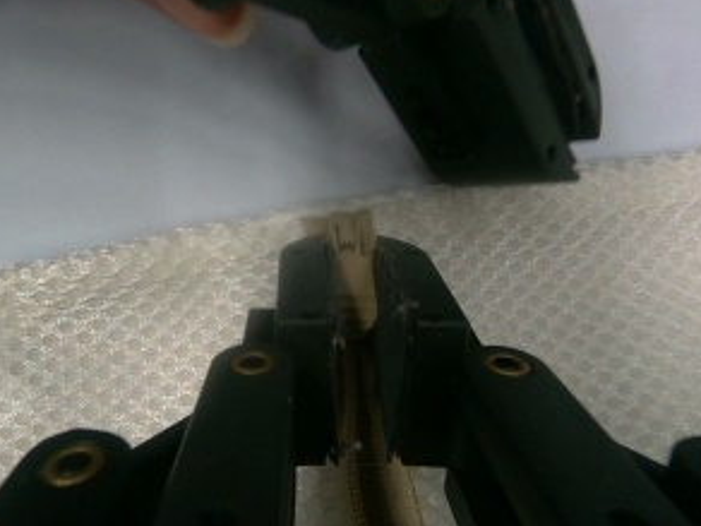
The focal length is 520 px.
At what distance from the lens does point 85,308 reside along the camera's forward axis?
10.9 centimetres

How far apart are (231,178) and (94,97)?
0.141ft

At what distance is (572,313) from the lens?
0.397ft

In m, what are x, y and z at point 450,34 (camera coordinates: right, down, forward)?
(0.014, -0.034, 0.078)

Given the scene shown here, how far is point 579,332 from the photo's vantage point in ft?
0.39

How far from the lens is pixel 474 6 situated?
7.3cm

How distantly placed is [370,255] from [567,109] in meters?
0.04

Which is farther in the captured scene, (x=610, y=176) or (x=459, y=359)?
(x=610, y=176)

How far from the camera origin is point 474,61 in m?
0.08

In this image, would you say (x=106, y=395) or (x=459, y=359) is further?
(x=106, y=395)

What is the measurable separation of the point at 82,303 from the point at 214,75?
66 mm

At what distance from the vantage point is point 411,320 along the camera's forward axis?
0.07m

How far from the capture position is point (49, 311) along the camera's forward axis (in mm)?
108

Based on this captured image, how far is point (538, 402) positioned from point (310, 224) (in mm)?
57

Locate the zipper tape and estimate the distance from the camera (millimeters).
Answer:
(382,500), 89 millimeters

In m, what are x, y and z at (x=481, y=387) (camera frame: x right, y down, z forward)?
(0.016, 0.015, 0.066)

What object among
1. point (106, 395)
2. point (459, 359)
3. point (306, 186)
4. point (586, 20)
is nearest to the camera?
point (459, 359)

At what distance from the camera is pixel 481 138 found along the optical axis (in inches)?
3.62
